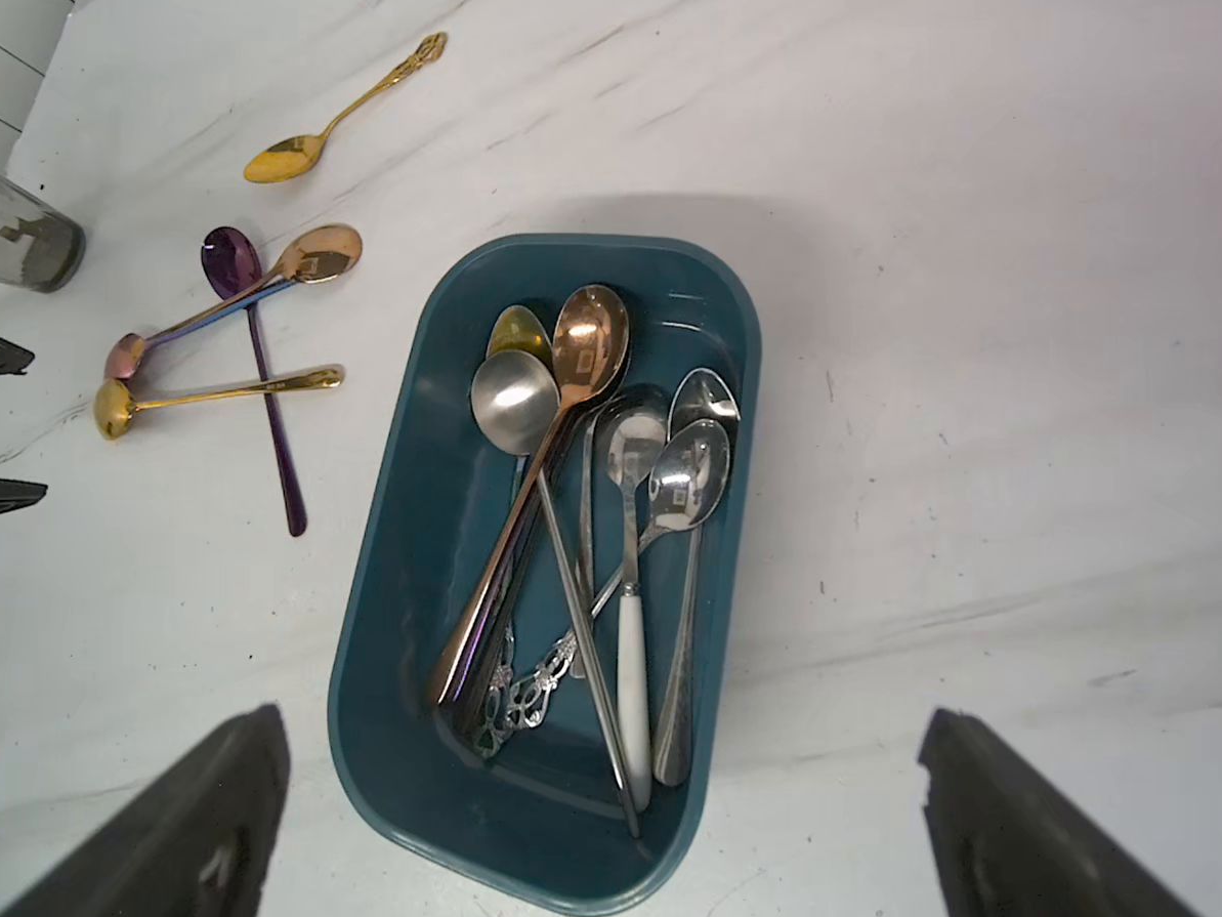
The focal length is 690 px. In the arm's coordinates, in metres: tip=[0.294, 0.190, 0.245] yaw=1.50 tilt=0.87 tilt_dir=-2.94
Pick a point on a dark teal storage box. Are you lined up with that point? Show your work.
Dark teal storage box: at (410, 493)
Spot straight below the gripper: (767, 680)
Error right in the image ≈ -0.157 m
Error up in the image ≈ 0.076 m
Image right, in the arm's axes = (cos(yaw), sin(yaw)) = (cos(1.50), sin(1.50)) = (0.071, 0.997)
Image up, in the arm's axes = (-sin(yaw), cos(yaw)) = (-0.997, 0.071)
Move = error right × image right + error up × image up = -0.157 × (0.071, 0.997) + 0.076 × (-0.997, 0.071) = (-0.087, -0.151) m
New position = tip + move = (0.294, 0.190) + (-0.087, -0.151) = (0.207, 0.039) m
Length of the move = √((-0.087)² + (-0.151)²) = 0.174 m
Lined up (within 0.02 m)? 0.174 ≥ 0.02, so no
